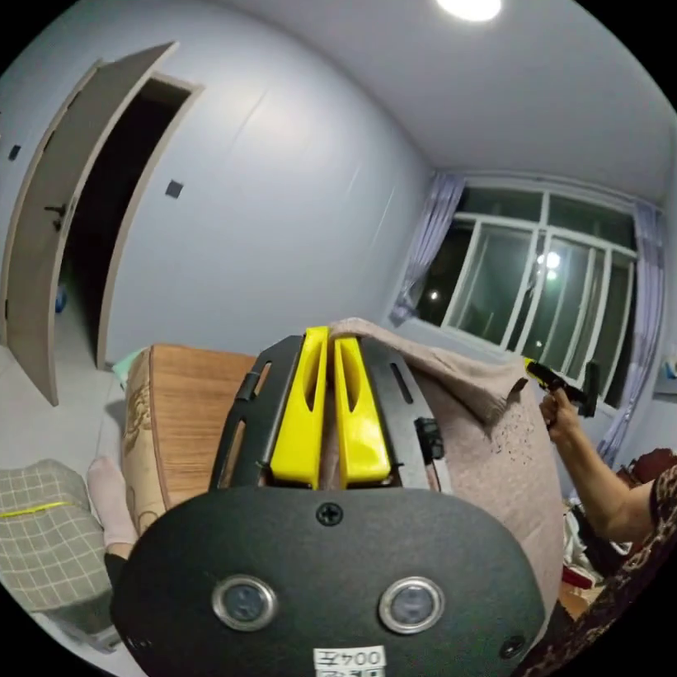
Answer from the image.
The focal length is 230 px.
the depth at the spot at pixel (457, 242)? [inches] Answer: approximately 131.3 inches
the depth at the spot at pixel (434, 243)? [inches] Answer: approximately 134.5 inches
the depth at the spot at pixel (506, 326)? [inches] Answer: approximately 109.9 inches
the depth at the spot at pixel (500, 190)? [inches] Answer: approximately 110.0 inches
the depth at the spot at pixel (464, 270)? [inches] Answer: approximately 127.8 inches
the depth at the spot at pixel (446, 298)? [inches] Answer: approximately 134.5 inches
